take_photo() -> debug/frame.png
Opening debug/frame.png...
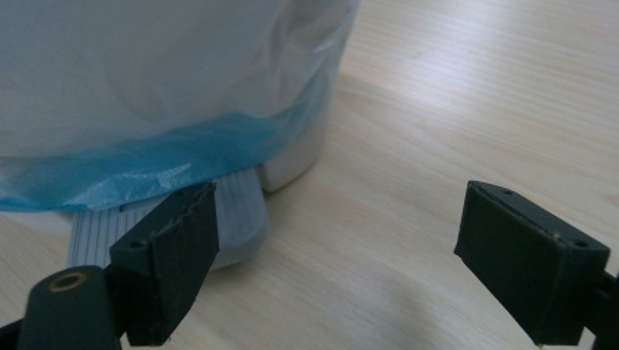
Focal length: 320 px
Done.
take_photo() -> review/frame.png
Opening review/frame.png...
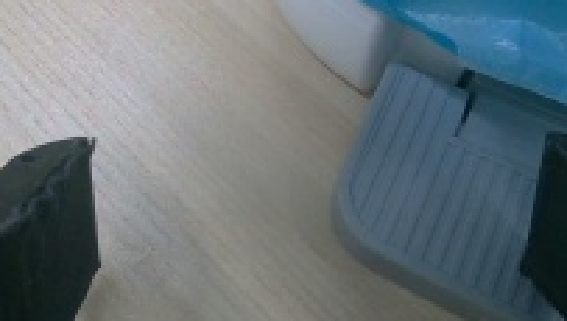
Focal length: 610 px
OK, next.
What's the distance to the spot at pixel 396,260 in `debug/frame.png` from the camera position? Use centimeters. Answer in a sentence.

The depth of the spot at pixel 396,260 in `debug/frame.png` is 13.6 cm.

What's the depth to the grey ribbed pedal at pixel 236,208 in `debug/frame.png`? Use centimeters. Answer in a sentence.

Along the camera's viewing axis, the grey ribbed pedal at pixel 236,208 in `debug/frame.png` is 11.1 cm out.

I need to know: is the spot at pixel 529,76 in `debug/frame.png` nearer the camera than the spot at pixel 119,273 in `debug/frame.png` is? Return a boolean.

false

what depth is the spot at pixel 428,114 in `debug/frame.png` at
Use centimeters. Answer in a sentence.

As far as I can tell, the spot at pixel 428,114 in `debug/frame.png` is 18.4 cm from the camera.

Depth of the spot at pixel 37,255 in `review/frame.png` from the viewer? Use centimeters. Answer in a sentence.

The distance between the lens and the spot at pixel 37,255 in `review/frame.png` is 7.1 cm.

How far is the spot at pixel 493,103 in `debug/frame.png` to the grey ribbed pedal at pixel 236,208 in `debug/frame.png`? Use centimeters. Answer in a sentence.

The grey ribbed pedal at pixel 236,208 in `debug/frame.png` lies at a distance from the spot at pixel 493,103 in `debug/frame.png` of about 16.7 cm.

